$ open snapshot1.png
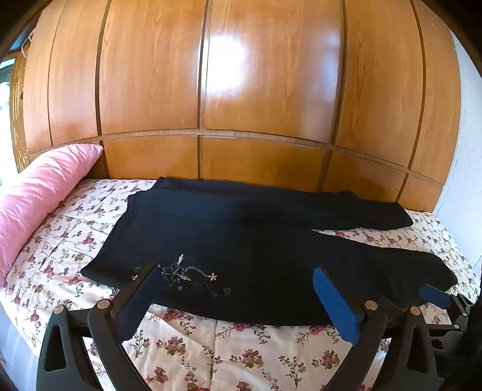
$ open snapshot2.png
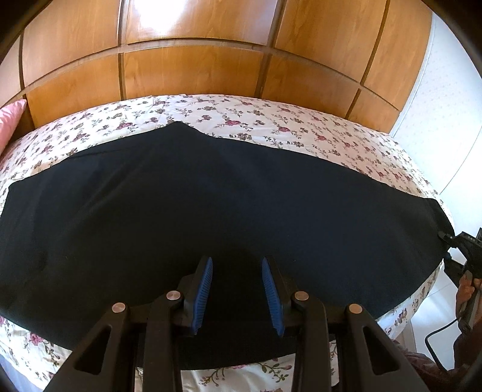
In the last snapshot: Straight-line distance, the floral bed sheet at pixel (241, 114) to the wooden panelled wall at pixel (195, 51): 0.228 metres.
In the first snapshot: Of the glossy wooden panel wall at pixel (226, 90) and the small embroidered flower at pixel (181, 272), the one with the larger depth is the glossy wooden panel wall.
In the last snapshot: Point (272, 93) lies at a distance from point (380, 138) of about 0.438 metres.
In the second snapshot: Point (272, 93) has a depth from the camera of 0.456 metres.
